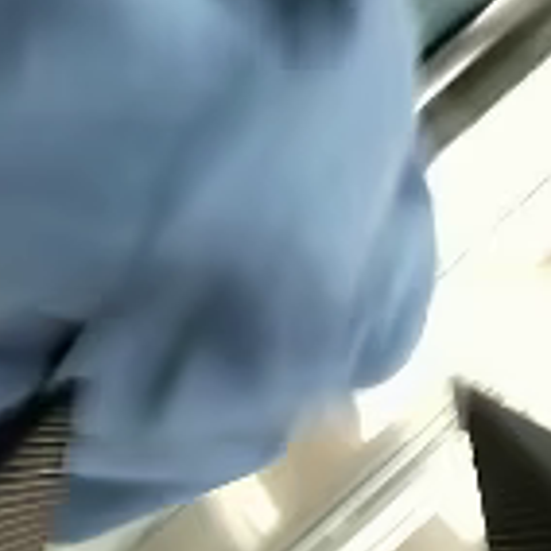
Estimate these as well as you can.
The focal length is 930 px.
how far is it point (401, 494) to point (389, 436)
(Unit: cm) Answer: 2.7 centimeters
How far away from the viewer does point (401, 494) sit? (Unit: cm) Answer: 37.5 centimeters
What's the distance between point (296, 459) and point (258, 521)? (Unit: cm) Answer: 2.9 centimeters
